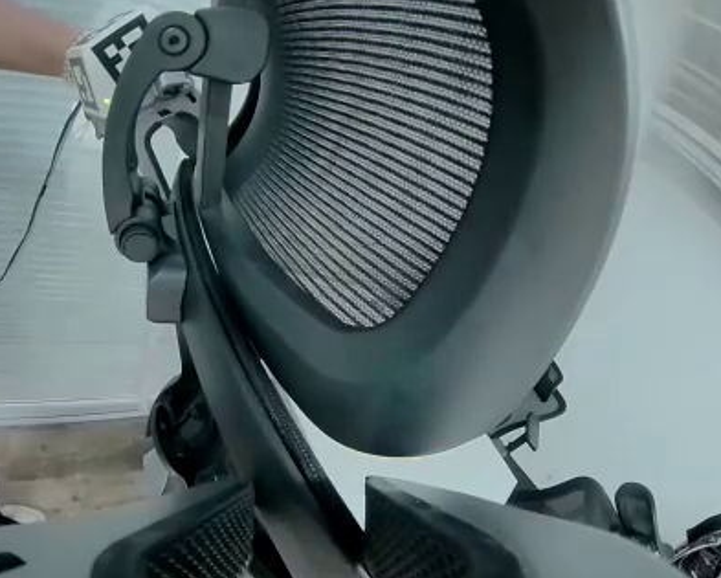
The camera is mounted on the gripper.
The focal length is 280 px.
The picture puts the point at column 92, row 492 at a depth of 51.1 centimeters.
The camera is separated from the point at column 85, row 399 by 70.2 centimeters.
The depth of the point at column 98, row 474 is 57.1 centimeters.
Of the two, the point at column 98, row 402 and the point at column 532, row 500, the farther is the point at column 532, row 500.
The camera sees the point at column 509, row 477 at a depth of 64.1 centimeters.
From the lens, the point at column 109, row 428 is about 72.2 centimeters away.
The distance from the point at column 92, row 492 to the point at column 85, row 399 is 37.4 centimeters.
